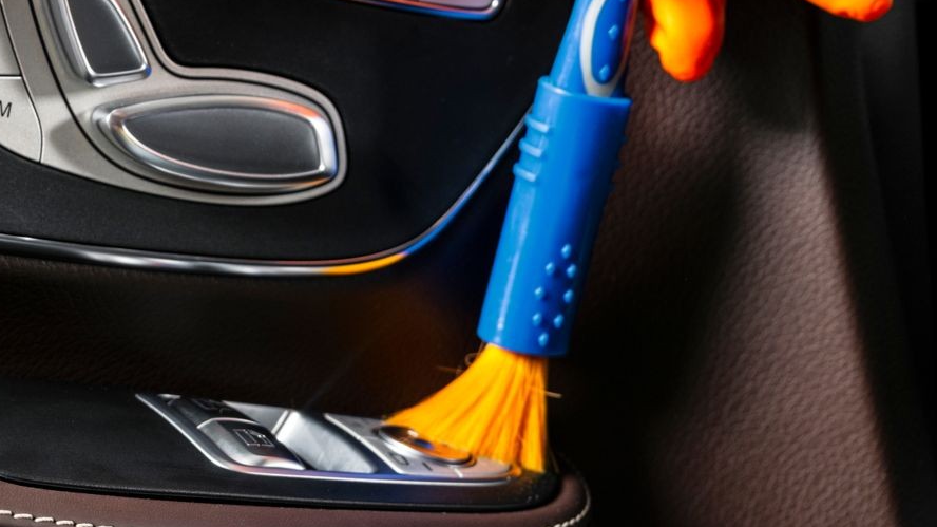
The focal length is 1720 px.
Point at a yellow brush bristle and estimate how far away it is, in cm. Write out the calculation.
Location: (489, 410)
Opposite edges: (387, 420), (545, 403)
Span in the image = √((545 - 387)² + (420 - 403)²) = 159 px
Real span ≈ 3.9 cm
Distance = focal length × real span / span in the image = 1720 × 3.9 / 159 = 42.2 cm
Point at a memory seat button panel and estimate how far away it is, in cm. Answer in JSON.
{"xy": [96, 39], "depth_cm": 42.6}
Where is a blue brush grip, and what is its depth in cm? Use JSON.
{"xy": [575, 126], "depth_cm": 41.2}
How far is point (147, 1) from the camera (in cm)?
42.9
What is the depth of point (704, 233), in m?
0.453
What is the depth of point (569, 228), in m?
0.418
